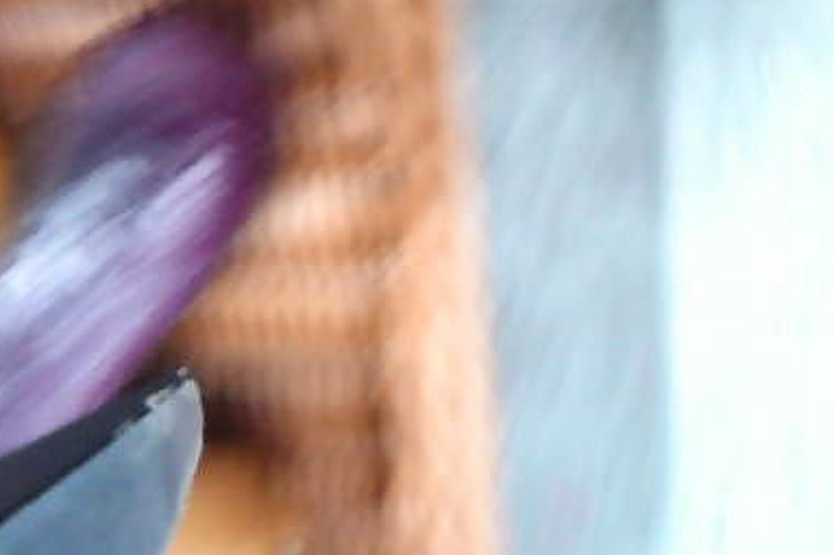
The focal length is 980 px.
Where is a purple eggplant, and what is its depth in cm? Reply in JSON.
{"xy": [146, 157], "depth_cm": 16.7}
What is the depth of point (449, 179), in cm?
21.2
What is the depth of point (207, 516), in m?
0.21
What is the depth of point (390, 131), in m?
0.21
